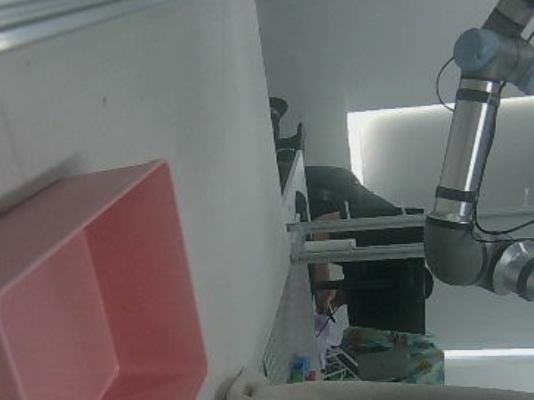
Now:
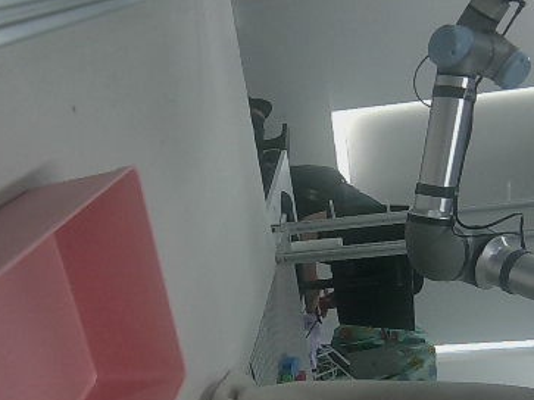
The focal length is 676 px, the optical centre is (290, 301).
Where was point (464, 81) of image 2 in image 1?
[488, 85]
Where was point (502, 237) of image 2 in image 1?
[520, 243]
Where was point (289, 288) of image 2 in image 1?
[301, 288]
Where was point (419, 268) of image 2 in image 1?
[436, 272]
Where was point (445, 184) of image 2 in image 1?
[465, 188]
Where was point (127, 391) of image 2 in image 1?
[149, 384]
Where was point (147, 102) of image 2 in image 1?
[174, 96]
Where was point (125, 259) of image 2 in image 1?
[153, 252]
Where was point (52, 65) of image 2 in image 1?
[85, 56]
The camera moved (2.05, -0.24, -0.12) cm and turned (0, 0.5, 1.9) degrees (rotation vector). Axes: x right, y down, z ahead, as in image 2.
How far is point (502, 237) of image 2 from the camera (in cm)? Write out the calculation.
Match in image 1: (520, 243)
Lens distortion: small
Corrected for the turn = (520, 243) rotated by (0, -0.5, -1.9) degrees = (511, 236)
Shift in x = 511 - 502 = 9 px, too small to triangulate
Depth ~ 137.1 cm
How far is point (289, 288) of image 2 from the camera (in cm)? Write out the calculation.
Match in image 1: (301, 288)
Lens distortion: small
Corrected for the turn = (301, 288) rotated by (0, -0.5, -1.9) degrees = (295, 288)
Shift in x = 295 - 289 = 6 px, too small to triangulate
Depth ~ 211.1 cm
